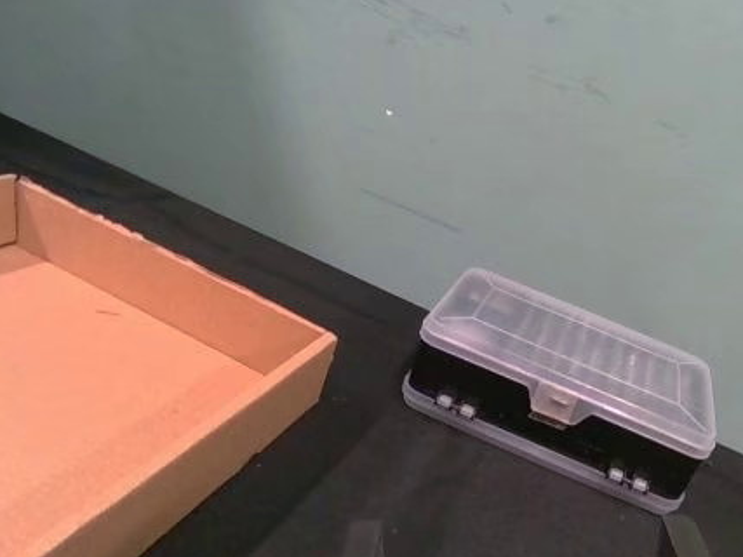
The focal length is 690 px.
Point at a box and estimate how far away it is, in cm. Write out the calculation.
Position in the image: (585, 395)
Endpoints: (421, 329), (712, 450)
Size in the image = √((712 - 421)² + (450 - 329)²) = 315 px
Actual size ≈ 15.0 cm
Distance = focal length · actual size / size in the image = 690 · 15.0 / 315 = 32.9 cm
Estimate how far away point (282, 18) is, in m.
0.697
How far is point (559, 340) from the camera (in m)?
0.371
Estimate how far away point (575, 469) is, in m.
0.344
